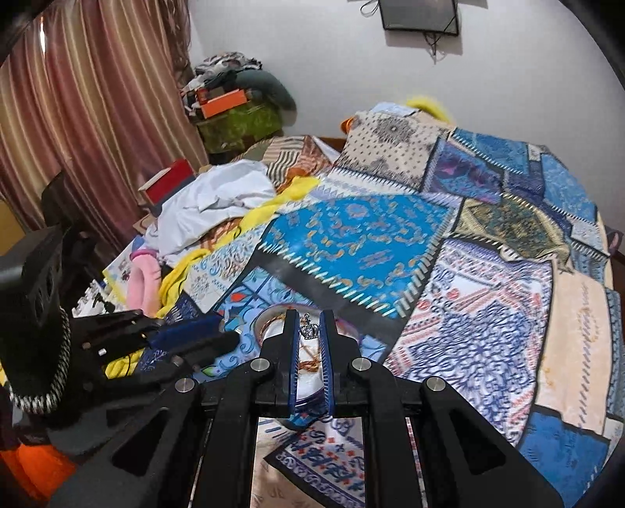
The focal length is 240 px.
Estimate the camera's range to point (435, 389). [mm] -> About 62 millimeters.
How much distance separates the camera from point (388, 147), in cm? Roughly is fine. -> About 50 centimeters.
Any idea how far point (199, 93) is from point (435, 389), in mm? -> About 1808 millimeters.
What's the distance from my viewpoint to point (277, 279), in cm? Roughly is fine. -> About 29 centimeters.
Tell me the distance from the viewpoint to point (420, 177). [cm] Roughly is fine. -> About 48 centimeters.
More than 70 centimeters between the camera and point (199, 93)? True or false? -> True.
